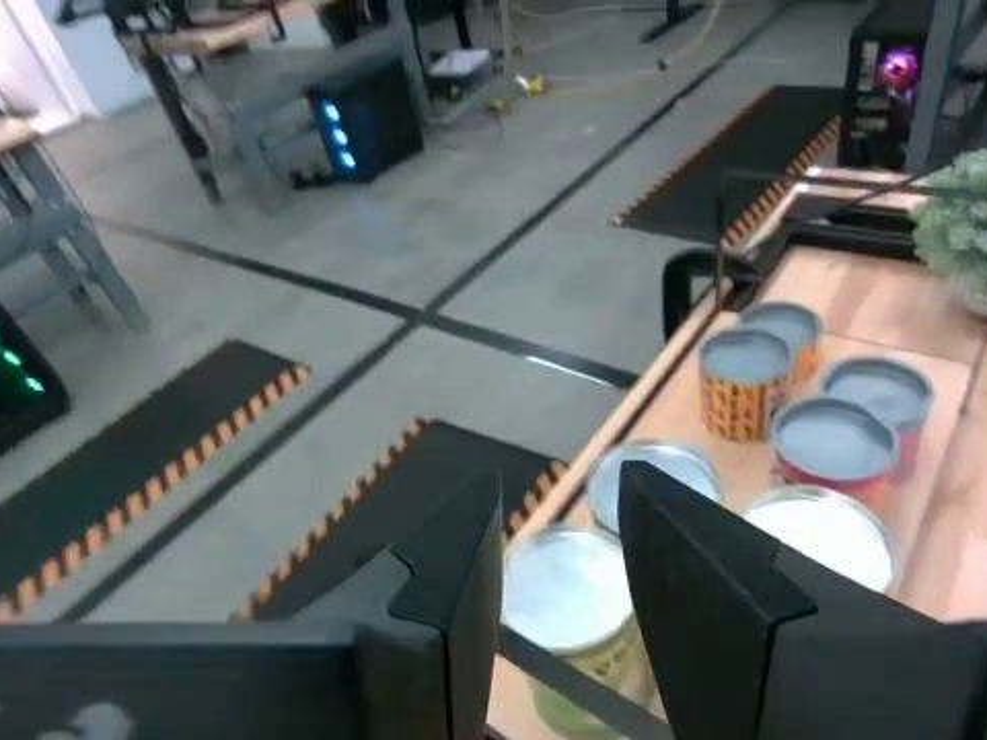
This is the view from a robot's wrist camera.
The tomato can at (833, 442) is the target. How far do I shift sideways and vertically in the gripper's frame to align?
17.7 cm to the right, then 10.4 cm down.

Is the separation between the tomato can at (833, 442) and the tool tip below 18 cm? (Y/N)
N.

